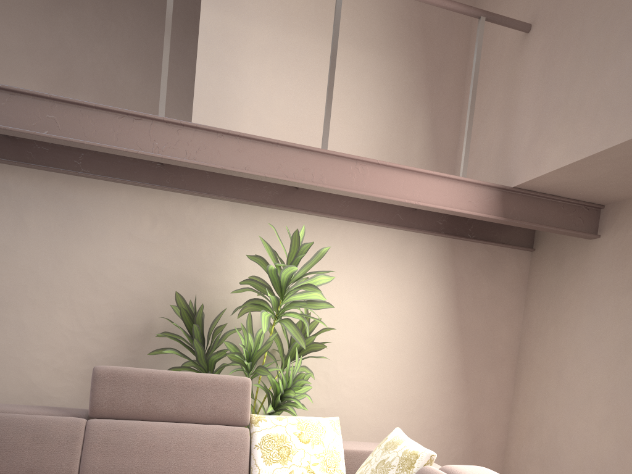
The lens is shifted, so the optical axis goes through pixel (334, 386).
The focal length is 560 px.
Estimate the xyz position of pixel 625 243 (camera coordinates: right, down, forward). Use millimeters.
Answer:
(1778, -875, 3423)

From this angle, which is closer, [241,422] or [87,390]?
[241,422]

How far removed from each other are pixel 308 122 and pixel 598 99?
1899 mm

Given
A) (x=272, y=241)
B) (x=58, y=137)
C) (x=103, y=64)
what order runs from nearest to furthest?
(x=58, y=137) → (x=272, y=241) → (x=103, y=64)

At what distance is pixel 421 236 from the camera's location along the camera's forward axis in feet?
13.4

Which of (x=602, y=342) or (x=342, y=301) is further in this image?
(x=342, y=301)

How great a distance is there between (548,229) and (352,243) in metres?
1.30

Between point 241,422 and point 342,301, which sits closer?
point 241,422

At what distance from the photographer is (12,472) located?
249 centimetres

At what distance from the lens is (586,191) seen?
3358 millimetres

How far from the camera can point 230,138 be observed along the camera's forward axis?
298 centimetres

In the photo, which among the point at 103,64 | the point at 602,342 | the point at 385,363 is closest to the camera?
the point at 602,342

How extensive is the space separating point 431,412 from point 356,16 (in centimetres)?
285

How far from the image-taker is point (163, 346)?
368 centimetres

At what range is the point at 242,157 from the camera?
3.01m

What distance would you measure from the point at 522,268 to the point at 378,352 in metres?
1.34

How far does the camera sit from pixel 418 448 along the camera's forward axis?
2551mm

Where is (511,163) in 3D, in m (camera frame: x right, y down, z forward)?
(1.09, -1.38, 3.47)

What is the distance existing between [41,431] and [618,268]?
3.37m

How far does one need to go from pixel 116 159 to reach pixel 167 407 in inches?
68.1

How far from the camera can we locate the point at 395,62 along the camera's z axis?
13.1 ft

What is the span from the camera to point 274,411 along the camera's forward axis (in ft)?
11.2

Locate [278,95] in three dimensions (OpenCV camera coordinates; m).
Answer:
(-0.38, -1.97, 3.80)
